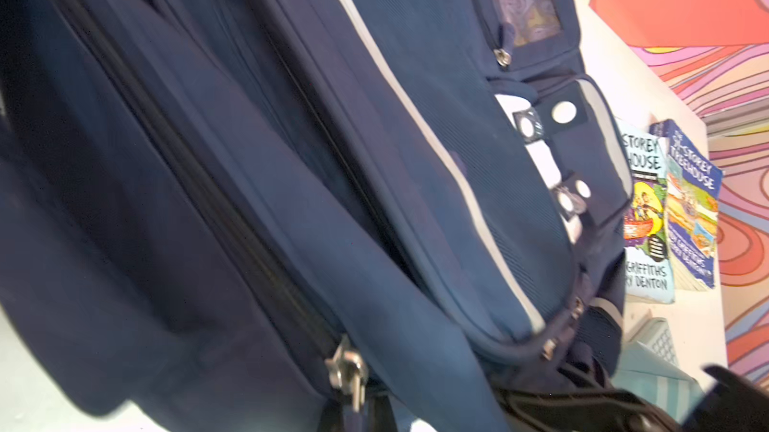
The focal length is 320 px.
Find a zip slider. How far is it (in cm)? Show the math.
Location: (348, 371)
Opposite edges: (332, 386), (365, 363)
Size in pixels = √((365 - 332)² + (386 - 363)²) = 40 px
Real size ≈ 1.1 cm
Distance = focal length × real size / size in pixels = 320 × 1.1 / 40 = 8.8 cm
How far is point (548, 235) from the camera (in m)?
0.15
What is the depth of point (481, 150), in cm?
16.0
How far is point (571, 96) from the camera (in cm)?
21.4
